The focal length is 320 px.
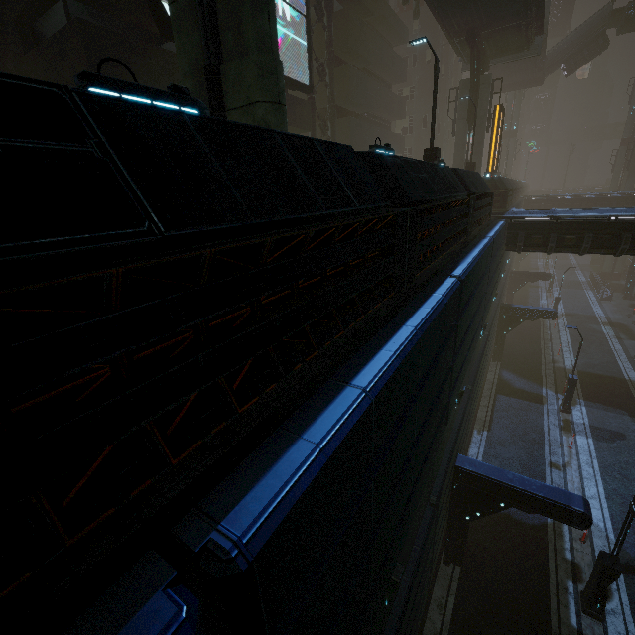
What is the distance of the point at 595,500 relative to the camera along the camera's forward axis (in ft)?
47.1

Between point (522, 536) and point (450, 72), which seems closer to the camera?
point (522, 536)

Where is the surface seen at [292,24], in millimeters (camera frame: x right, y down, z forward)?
(-1259, -14595, 15805)

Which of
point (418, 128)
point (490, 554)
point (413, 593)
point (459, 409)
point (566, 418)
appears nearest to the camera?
point (413, 593)

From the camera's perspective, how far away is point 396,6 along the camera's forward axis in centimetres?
3322

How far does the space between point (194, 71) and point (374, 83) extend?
24289 mm

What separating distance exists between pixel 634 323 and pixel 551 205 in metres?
16.1

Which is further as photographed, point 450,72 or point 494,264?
point 450,72

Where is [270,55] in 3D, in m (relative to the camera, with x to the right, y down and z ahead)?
(-0.75, -4.17, 5.05)

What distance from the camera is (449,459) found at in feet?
31.4

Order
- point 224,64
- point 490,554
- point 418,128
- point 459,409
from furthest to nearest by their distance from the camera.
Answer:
point 418,128
point 490,554
point 459,409
point 224,64

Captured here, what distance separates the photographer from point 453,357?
7.07m

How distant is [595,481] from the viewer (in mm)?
15266

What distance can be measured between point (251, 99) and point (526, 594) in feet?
55.5

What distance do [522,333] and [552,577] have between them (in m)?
23.7

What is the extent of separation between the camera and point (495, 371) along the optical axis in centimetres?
2483

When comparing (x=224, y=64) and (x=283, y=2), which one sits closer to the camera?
(x=224, y=64)

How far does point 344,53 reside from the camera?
2191 centimetres

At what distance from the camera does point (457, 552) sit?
12008 millimetres

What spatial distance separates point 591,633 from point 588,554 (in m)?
2.94

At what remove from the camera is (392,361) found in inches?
127

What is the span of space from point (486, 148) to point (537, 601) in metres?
85.5

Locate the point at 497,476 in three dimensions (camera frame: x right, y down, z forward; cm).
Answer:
(569, 503, 1002)
